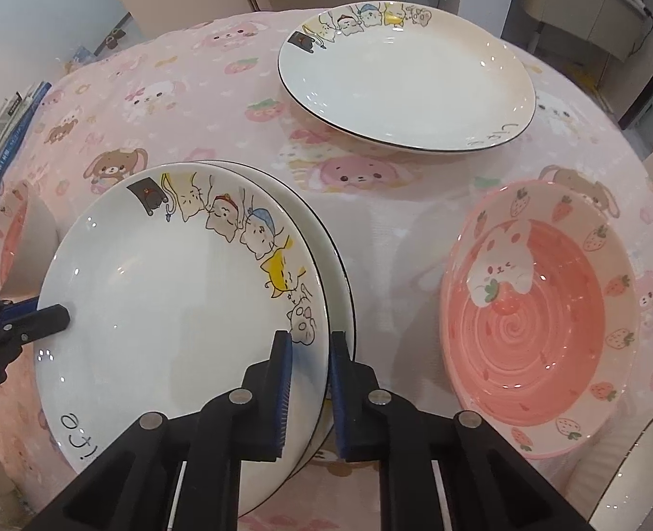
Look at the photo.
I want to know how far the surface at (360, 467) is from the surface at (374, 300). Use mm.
around 96 mm
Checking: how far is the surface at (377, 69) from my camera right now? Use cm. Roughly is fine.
around 21 cm
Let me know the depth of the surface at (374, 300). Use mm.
around 161 mm
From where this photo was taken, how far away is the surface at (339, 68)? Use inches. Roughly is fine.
around 8 in
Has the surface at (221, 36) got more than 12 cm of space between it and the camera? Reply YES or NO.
YES
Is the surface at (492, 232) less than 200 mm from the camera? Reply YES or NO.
YES
